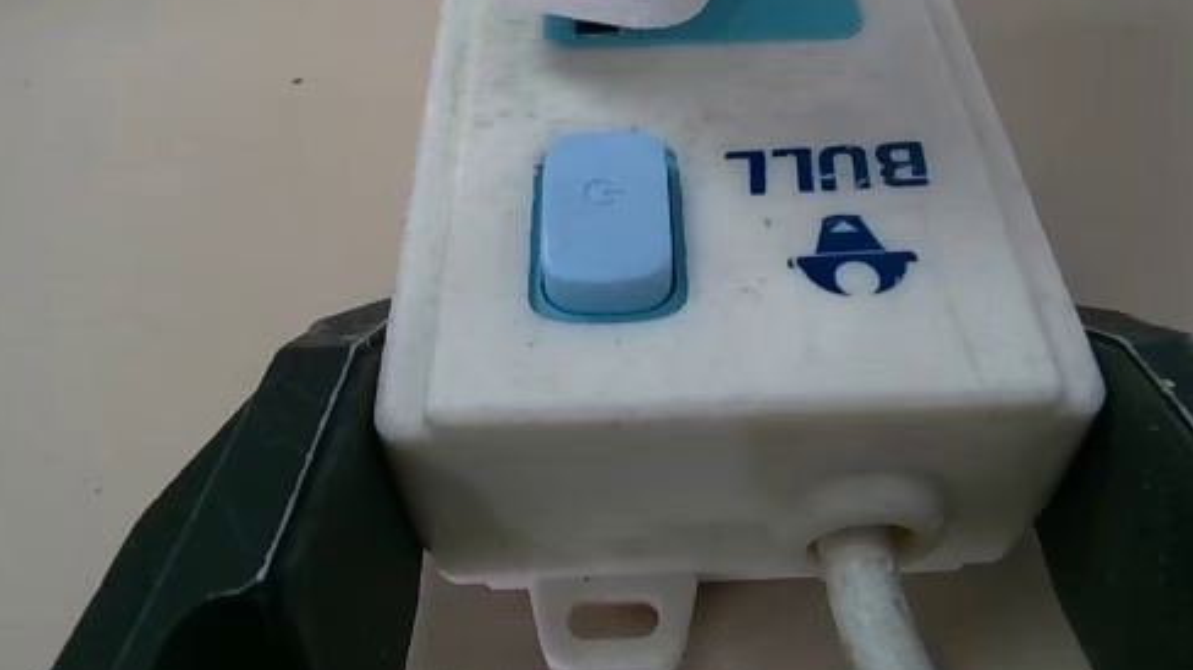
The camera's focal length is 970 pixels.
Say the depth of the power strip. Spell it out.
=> eight centimetres
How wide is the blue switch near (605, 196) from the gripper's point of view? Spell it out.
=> one centimetre
